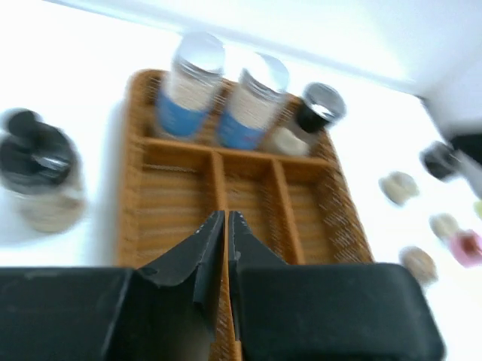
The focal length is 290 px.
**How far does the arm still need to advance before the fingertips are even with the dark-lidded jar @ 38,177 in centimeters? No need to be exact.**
6 centimetres along the approach axis.

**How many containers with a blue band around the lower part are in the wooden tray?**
Two containers

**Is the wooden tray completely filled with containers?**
No, most of its compartments are empty.

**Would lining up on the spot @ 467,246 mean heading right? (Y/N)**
Y

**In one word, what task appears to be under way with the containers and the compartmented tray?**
Organizing

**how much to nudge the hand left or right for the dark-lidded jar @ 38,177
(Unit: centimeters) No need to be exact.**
For the dark-lidded jar @ 38,177: 15 centimetres left.

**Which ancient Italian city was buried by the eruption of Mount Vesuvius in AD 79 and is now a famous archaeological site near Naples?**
Pompeii

